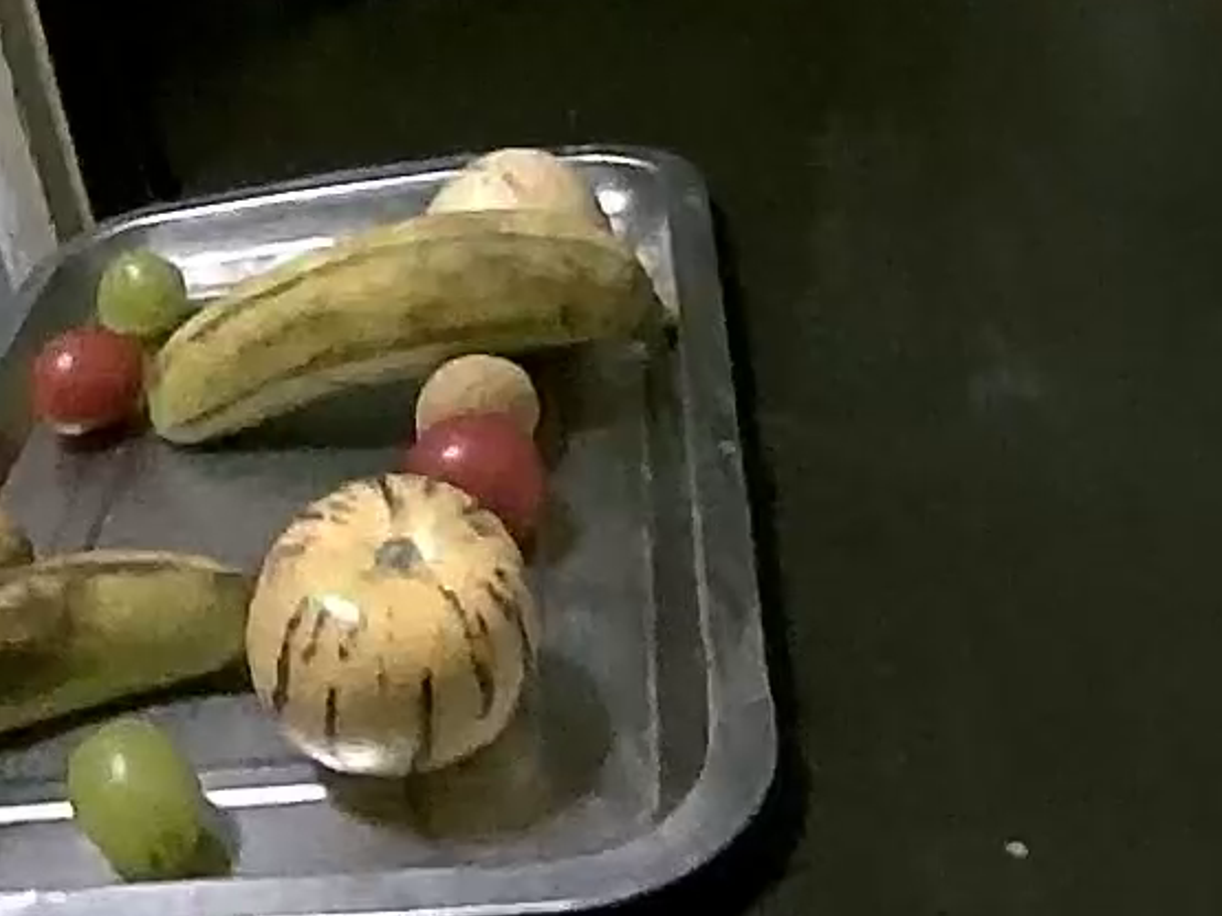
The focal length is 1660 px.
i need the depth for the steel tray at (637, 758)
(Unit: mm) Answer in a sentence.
The steel tray at (637, 758) has a depth from the camera of 308 mm.
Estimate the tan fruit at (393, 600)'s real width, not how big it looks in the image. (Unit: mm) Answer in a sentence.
The breadth of the tan fruit at (393, 600) is about 50 mm.
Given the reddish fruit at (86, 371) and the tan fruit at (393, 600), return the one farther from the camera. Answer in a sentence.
Comparing the tan fruit at (393, 600) and the reddish fruit at (86, 371), the more distant object is the reddish fruit.
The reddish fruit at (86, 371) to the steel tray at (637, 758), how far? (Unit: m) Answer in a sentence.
The 3D distance between the reddish fruit at (86, 371) and the steel tray at (637, 758) comes to 0.200 m.
